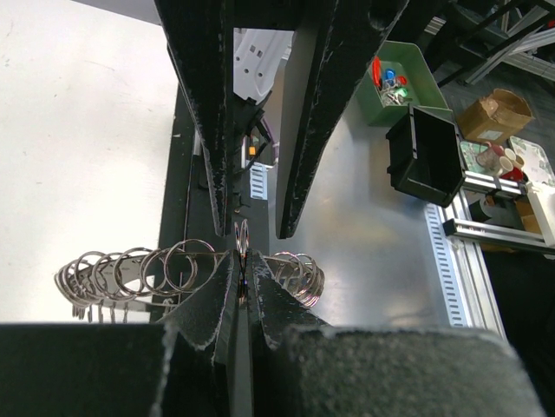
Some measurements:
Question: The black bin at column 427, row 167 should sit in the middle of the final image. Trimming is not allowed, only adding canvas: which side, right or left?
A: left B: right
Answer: B

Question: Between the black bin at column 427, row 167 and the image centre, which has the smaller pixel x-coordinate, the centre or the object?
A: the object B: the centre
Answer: B

